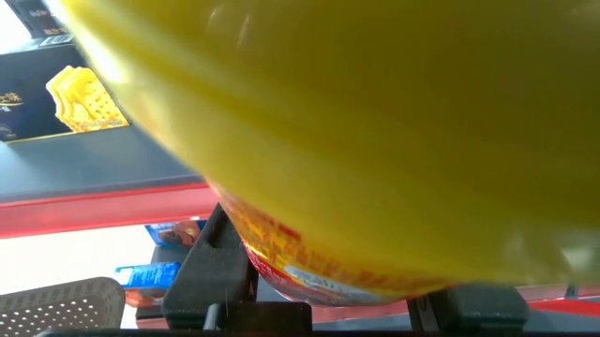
Question: Work out how far the spot at pixel [36, 228] is from the camera's viewpoint. Give it in centimeters. No need to be exact.
Answer: approximately 30 cm

Question: Taking depth into account, what's the distance between the spot at pixel [176, 176] and the spot at pixel [22, 75], in centimeters? No need to be exact.
Answer: approximately 17 cm

Question: From this vantage point, how far off is the spot at pixel [176, 176], in centimeters? No need to be exact.
Answer: approximately 29 cm

Question: Guess how far the spot at pixel [22, 75] is from the lens. Give it in centimeters. No need to be exact.
Answer: approximately 29 cm

Question: the depth at the spot at pixel [19, 185], in centimeters? No need to be exact.
Answer: approximately 29 cm

Question: How far from the camera would you say the spot at pixel [66, 170] is, in centimeters? No need to be exact.
Answer: approximately 30 cm

